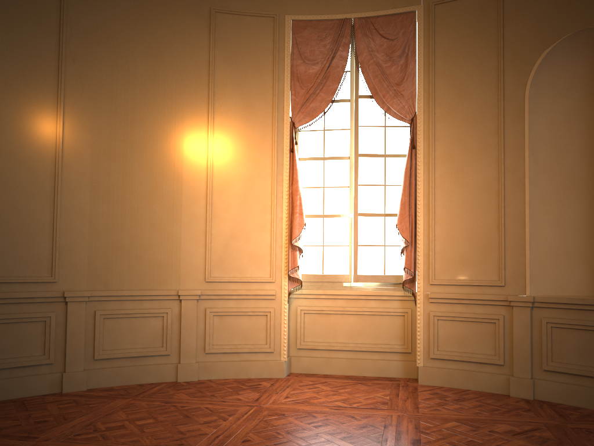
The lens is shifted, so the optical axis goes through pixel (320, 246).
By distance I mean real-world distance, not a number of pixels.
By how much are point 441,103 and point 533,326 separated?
2273 millimetres

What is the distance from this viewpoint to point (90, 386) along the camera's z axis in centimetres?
467

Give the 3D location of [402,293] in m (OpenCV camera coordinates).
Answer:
(0.84, 0.48, 5.30)

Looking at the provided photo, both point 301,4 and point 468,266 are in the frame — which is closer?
point 468,266

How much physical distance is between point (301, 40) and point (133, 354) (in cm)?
358

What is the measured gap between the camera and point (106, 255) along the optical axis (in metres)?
4.81

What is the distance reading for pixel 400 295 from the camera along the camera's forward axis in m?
5.30

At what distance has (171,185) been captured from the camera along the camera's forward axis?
5.10 metres

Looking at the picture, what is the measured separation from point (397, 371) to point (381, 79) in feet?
9.82

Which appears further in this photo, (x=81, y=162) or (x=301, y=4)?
(x=301, y=4)

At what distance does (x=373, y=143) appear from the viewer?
5.39 m

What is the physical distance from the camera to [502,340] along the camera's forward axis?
15.2 ft

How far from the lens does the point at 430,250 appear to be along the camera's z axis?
501cm

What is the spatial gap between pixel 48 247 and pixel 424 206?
3.49m

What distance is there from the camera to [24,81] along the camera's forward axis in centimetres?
444

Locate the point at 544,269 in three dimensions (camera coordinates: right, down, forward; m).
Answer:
(2.04, 0.21, 4.67)

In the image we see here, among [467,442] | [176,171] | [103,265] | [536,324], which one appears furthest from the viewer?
[176,171]

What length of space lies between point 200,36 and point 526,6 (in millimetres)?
3148

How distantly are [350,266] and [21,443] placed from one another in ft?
10.7

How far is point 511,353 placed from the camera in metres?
4.62

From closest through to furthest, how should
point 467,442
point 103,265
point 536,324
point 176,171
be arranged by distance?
point 467,442
point 536,324
point 103,265
point 176,171

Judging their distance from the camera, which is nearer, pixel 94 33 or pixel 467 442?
pixel 467 442

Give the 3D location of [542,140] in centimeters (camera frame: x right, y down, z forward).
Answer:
(203, -97, 472)
